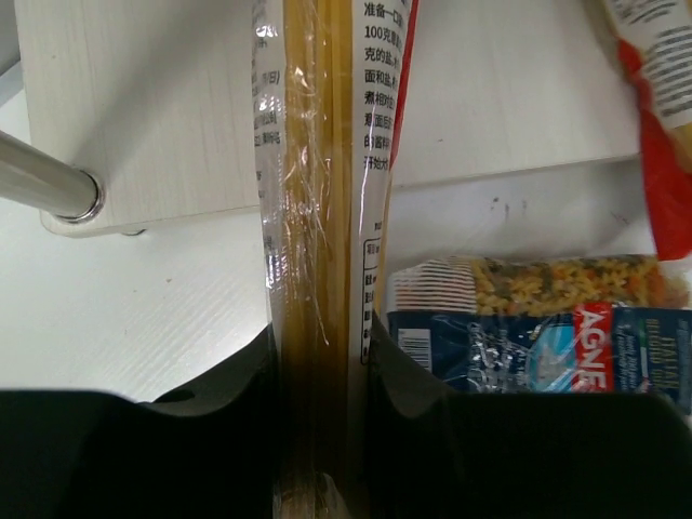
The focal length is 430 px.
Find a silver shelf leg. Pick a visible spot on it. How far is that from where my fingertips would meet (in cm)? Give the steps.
Where the fingertips would meet: pixel (328, 311), depth ≈ 14.9 cm
Silver shelf leg: pixel (43, 184), depth ≈ 18.6 cm
Forward = object depth − fingertip depth = 18.6 − 14.9 = 3.7 cm
Right of the fingertips ≈ -12.8 cm
Down from the fingertips ≈ -5.2 cm
Straight-line distance = √(forward² + right² + down²) = √(3.7² + (-12.8)² + (-5.2)²) = 14.3 cm
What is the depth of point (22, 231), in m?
0.282
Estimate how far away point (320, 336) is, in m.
0.095
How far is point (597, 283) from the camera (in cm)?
25.3
